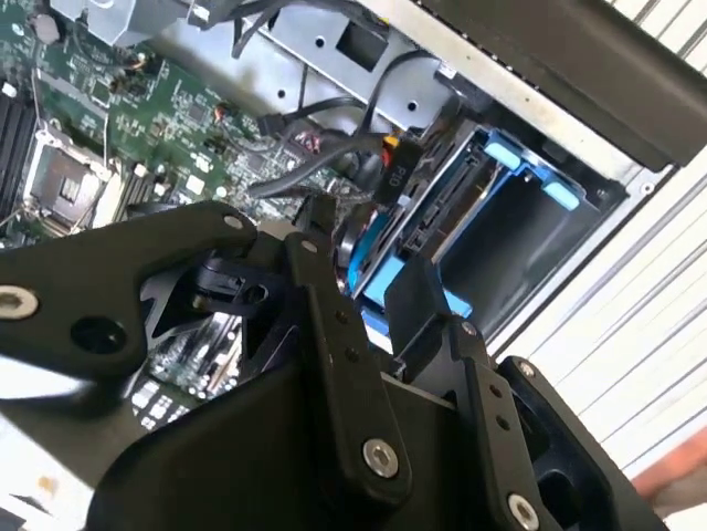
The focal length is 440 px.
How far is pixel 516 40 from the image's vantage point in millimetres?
161

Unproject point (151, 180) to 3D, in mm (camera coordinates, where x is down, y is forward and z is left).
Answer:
(-67, 348, 160)

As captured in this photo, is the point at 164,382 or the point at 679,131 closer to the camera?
the point at 679,131

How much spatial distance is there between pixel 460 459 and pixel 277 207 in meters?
0.302

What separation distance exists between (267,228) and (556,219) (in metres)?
0.179

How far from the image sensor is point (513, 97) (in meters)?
0.170

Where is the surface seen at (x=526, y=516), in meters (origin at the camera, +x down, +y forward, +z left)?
(0.038, 0.066, -0.027)

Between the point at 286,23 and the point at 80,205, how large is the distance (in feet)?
0.858

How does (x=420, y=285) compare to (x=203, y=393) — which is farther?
(x=203, y=393)

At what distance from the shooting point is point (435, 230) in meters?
0.215

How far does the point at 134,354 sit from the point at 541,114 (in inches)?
6.61

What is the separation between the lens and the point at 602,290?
0.367 metres

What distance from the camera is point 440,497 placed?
71 millimetres

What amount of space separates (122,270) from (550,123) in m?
0.163

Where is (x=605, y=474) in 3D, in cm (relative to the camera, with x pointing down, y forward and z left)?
(4.2, 8.7, -5.1)

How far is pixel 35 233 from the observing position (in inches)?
15.63

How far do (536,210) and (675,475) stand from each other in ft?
1.708

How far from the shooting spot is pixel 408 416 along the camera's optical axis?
0.084 metres

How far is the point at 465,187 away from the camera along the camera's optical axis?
0.677 ft

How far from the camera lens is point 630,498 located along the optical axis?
0.276 ft

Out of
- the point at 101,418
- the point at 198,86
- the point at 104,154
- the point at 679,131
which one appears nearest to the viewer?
the point at 101,418

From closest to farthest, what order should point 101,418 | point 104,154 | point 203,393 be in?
point 101,418 → point 104,154 → point 203,393

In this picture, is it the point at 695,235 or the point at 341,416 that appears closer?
the point at 341,416
